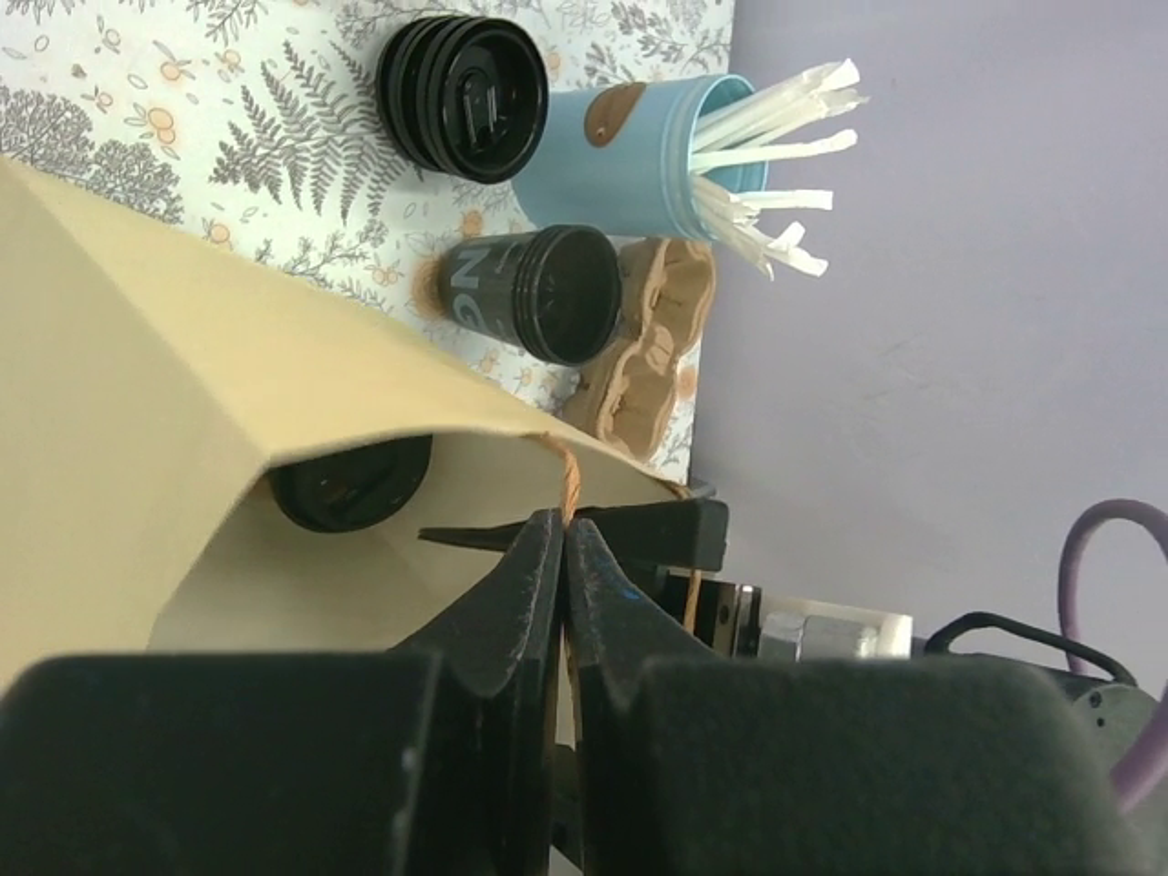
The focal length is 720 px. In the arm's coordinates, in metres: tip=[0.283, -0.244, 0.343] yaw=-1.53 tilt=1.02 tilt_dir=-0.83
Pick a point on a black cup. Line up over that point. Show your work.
Black cup: pixel (488, 287)
Spot straight below the gripper: (47, 358)
Offset right in the image ≈ 0.225 m
Offset up in the image ≈ 0.024 m
Image right, in the arm's axes = (cos(yaw), sin(yaw)) = (cos(-1.53), sin(-1.53)) = (0.041, -0.999)
Image up, in the arm's axes = (-sin(yaw), cos(yaw)) = (0.999, 0.041)
Move = offset right × image right + offset up × image up = 0.225 × (0.041, -0.999) + 0.024 × (0.999, 0.041) = (0.033, -0.224) m
New position = tip + move = (0.283, -0.244) + (0.033, -0.224) = (0.316, -0.468) m
Distance to move = √(0.033² + (-0.224)²) = 0.226 m
Lined up already (within 0.02 m)? 0.226 ≥ 0.02, so no
